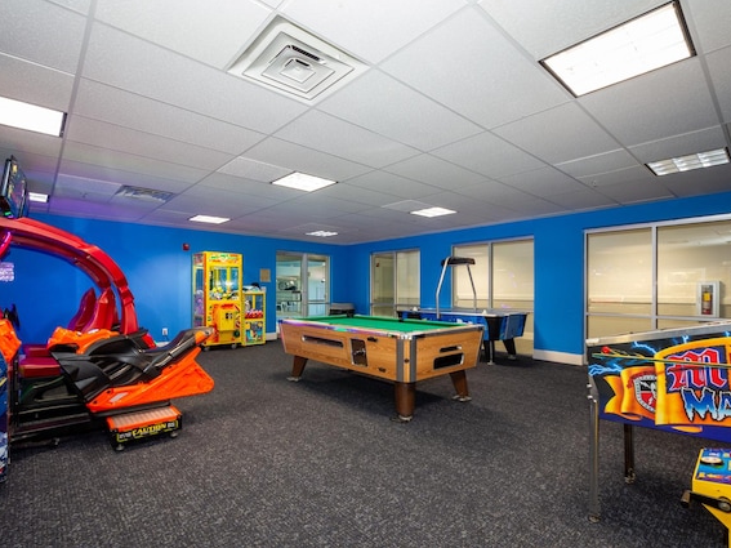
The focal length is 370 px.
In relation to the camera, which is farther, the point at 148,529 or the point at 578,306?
the point at 578,306

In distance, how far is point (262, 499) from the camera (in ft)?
7.21

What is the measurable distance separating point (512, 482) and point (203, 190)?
4.54m

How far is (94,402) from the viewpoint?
9.91 feet

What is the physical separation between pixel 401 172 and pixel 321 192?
51.1 inches

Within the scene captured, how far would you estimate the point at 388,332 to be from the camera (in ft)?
11.9

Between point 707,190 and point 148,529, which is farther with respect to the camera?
point 707,190

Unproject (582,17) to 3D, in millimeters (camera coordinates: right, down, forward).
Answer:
(1010, -1197, 1732)

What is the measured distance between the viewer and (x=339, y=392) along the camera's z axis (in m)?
4.45

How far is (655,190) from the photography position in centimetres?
483

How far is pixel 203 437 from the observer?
3105 millimetres

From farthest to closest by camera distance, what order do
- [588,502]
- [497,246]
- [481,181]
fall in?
[497,246] → [481,181] → [588,502]

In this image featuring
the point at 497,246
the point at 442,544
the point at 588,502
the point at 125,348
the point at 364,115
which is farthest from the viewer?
the point at 497,246

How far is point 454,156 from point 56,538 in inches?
152

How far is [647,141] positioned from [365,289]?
7.43 m

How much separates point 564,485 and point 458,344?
166cm

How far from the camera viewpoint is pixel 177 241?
7645 millimetres

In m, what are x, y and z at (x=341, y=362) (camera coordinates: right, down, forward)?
(-0.28, 1.00, 4.11)

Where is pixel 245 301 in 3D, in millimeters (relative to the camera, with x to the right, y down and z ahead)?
(-2573, 583, 7797)

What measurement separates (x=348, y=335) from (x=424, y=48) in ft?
9.17

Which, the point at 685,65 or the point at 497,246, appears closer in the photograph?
the point at 685,65

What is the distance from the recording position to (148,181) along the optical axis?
4.28 m

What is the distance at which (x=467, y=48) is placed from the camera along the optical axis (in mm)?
1928
